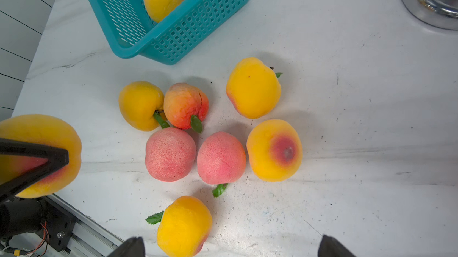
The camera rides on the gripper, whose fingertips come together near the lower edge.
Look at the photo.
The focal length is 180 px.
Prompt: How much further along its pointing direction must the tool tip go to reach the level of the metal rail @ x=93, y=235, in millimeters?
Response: 187

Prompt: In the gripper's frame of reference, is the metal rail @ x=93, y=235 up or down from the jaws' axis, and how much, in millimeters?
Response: 229 down

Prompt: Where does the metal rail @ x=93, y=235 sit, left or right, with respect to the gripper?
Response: left

